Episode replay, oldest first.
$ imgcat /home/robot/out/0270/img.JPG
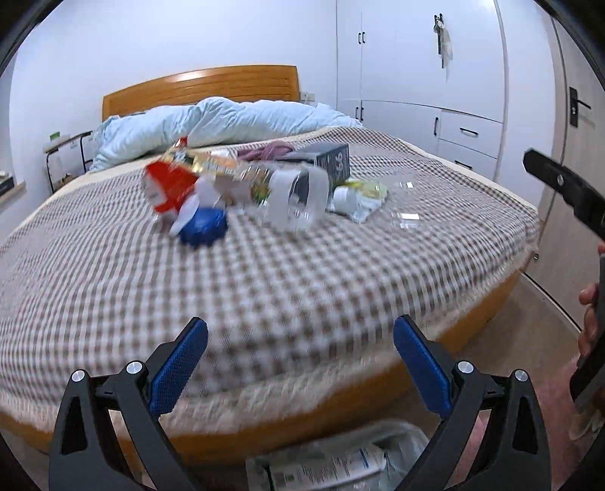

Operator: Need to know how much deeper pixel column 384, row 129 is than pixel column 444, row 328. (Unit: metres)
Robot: 1.302 m
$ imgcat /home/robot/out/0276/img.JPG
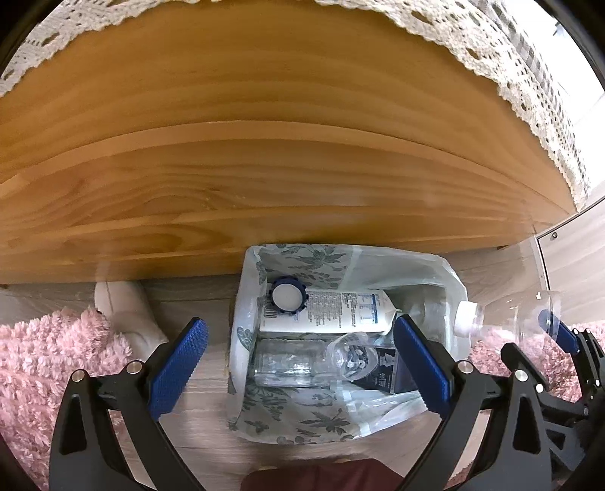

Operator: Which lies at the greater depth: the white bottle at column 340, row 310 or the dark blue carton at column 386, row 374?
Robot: the white bottle
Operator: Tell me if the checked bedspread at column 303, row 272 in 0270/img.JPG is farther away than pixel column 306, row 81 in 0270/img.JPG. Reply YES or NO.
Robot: NO
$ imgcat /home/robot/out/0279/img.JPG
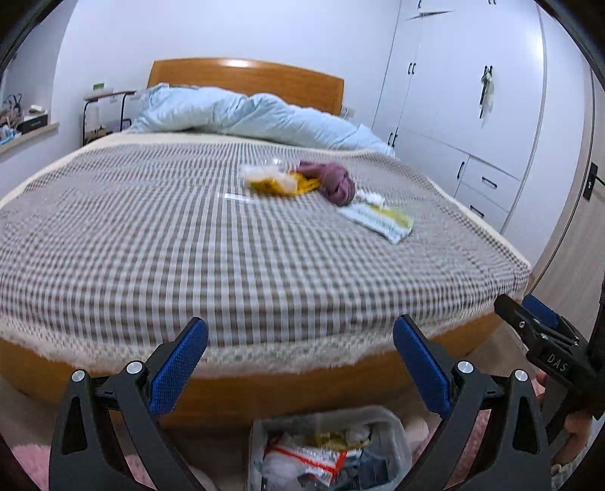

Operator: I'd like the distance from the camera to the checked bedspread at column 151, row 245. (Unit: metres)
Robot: 0.216 m
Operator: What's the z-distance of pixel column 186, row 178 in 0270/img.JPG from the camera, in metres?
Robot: 0.223 m
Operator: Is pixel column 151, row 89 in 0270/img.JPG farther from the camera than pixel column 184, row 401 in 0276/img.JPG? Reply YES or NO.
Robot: YES
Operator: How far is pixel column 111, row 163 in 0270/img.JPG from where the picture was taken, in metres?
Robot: 0.850 m
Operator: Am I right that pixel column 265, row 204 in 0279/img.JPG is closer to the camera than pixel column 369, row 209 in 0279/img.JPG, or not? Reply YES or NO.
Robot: YES
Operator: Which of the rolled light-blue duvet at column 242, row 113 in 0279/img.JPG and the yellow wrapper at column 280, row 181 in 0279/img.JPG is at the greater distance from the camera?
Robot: the rolled light-blue duvet
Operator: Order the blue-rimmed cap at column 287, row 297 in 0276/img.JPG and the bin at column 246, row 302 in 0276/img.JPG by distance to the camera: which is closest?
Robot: the bin
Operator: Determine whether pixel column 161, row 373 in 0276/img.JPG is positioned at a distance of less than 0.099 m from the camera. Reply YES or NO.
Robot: YES
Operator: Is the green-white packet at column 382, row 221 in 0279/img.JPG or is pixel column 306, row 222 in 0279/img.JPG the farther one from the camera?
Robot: the green-white packet at column 382, row 221 in 0279/img.JPG
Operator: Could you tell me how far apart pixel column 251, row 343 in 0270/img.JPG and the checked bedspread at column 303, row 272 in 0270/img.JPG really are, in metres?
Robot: 0.071 m
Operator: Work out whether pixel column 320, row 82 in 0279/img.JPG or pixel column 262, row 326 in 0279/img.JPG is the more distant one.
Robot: pixel column 320, row 82 in 0279/img.JPG
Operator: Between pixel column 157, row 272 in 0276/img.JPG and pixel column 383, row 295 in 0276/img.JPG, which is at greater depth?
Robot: pixel column 383, row 295 in 0276/img.JPG
